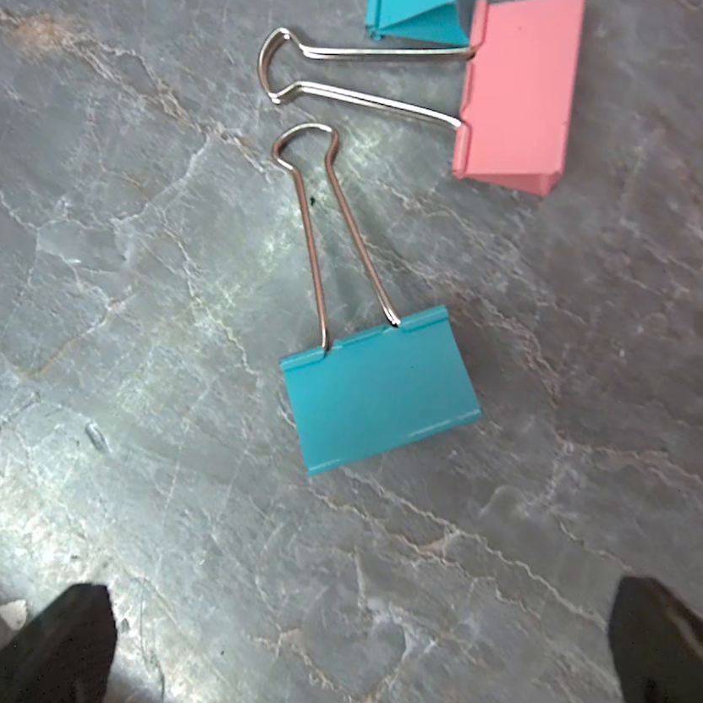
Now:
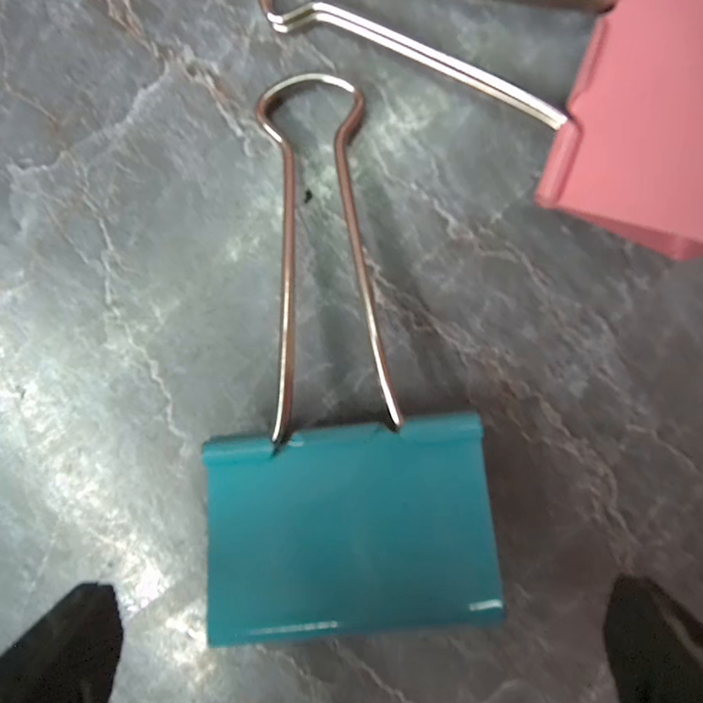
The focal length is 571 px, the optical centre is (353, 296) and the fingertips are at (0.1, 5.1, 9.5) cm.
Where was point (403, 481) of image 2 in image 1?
[407, 353]
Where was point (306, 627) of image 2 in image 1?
[362, 455]
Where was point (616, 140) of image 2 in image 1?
[490, 129]
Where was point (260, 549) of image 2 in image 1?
[325, 413]
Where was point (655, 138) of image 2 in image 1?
[511, 123]
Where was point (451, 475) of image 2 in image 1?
[435, 343]
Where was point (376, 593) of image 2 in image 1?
[402, 423]
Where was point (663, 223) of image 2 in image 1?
[523, 169]
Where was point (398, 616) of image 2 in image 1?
[418, 434]
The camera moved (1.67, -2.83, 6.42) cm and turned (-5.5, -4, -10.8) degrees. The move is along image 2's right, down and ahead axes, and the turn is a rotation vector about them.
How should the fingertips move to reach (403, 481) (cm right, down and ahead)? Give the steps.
In image 1: (407, 353)
Lens distortion: small
With the camera's turn undone = (407, 353) rotated by (5.5, 4, 10.8) degrees = (440, 311)
Shift in y = 311 - 481 = -170 px
Pixels from centre = 311 - 296 = 15 px
Depth = (focal length * move down - pixels from centre * move ahead) / shift = (571 * (-2.83) - 15 * 6.42) / (-170) = (-1615.93 - 96.3) / (-170) = -1712.23 / (-170) = 10.1 cm
Right of the camera ~ 0.9 cm
Down from the camera ~ 3.1 cm
From the fingertips = (right, down, depth) - fingertips = (0.9, 3.1, 10.1) - (0.1, 5.1, 9.5) = (0.8, -2.0, 0.6) cm
Is that point where the fingertips would close? maybe
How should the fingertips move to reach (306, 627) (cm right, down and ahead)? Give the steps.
In image 1: (362, 455)
Lens distortion: small
With the camera's turn undone = (362, 455) rotated by (5.5, 4, 10.8) degrees = (377, 400)
Shift in y = 400 - 627 = -227 px
Pixels from centre = 400 - 296 = 104 px
Depth = (focal length * move down - pixels from centre * move ahead) / shift = (571 * (-2.83) - 104 * 6.42) / (-227) = (-1615.93 - 667.68) / (-227) = -2283.61 / (-227) = 10.1 cm
Right of the camera ~ -0.8 cm
Down from the camera ~ 5.5 cm
From the fingertips = (right, down, depth) - fingertips = (-0.8, 5.5, 10.1) - (0.1, 5.1, 9.5) = (-0.9, 0.4, 0.6) cm
Is that point where the fingertips would close? yes
